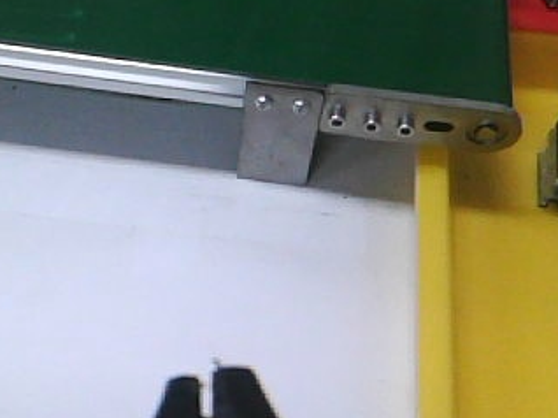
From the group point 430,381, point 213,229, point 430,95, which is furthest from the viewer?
point 213,229

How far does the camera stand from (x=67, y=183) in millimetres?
401

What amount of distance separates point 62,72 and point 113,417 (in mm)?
144

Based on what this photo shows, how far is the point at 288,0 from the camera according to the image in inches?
15.00

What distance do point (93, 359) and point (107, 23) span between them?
0.465ft

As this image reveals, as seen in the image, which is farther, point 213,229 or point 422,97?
point 213,229

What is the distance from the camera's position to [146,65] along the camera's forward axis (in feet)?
1.167

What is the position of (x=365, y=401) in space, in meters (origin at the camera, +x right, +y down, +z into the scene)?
(0.035, 0.078, 0.356)

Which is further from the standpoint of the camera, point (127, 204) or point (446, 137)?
point (127, 204)

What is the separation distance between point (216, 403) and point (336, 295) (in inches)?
11.06

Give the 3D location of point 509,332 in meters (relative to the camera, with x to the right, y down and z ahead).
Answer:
(0.097, 0.053, 0.379)

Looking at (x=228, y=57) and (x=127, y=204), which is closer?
(x=228, y=57)

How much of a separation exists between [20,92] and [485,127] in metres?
0.225

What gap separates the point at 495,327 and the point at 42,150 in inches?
8.76

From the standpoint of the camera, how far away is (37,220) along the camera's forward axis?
0.389 m

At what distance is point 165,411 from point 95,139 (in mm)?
331

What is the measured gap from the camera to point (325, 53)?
367mm

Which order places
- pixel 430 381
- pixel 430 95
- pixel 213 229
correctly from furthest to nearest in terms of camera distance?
pixel 213 229, pixel 430 95, pixel 430 381

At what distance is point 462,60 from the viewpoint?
1.215 feet

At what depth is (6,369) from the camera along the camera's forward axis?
348mm

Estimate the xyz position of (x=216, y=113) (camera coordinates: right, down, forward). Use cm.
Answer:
(-2.8, -4.3, 38.6)

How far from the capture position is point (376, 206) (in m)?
0.411

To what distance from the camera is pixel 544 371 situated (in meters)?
0.371
